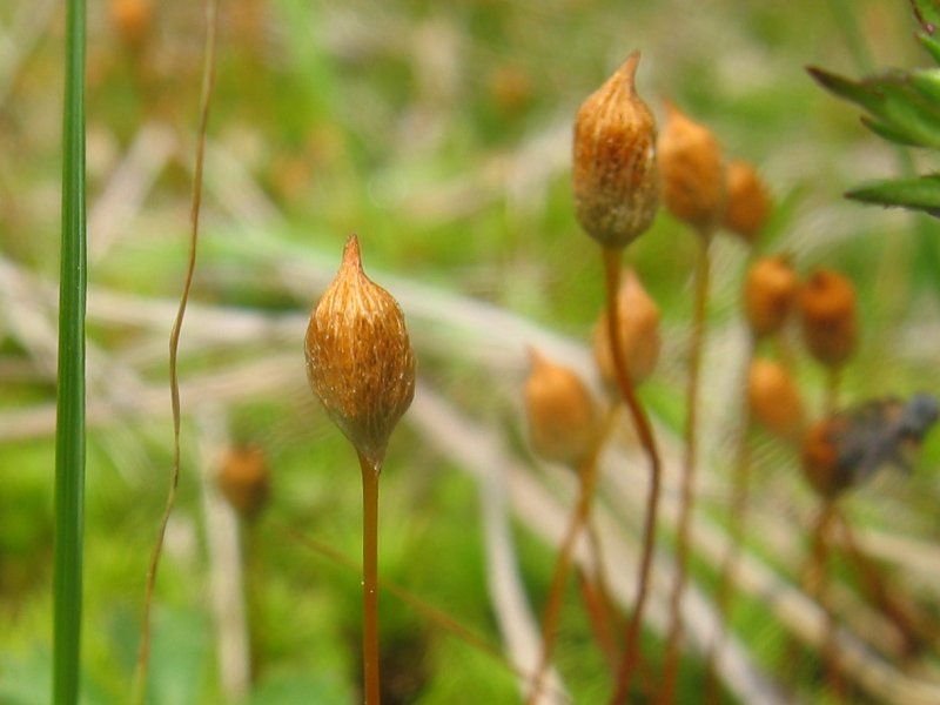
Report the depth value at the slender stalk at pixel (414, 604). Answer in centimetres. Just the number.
6.2

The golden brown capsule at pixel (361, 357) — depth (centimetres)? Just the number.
4.9

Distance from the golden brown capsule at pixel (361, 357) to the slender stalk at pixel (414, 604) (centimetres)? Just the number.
1.6

